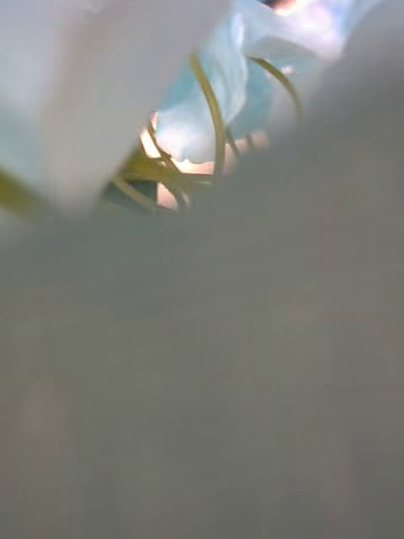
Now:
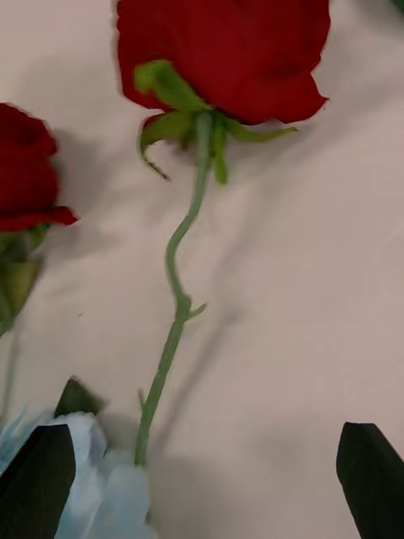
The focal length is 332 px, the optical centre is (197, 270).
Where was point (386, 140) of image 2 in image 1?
out of view
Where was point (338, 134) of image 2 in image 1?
out of view
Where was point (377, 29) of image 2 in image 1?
out of view
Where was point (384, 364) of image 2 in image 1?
out of view
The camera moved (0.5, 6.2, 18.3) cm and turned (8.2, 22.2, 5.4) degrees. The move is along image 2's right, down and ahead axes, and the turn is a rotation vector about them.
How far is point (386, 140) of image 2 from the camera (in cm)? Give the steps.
In image 1: out of view, so can't triangulate
Depth ≈ 14.7 cm
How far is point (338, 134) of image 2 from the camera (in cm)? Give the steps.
In image 1: out of view, so can't triangulate
Depth ≈ 15.3 cm
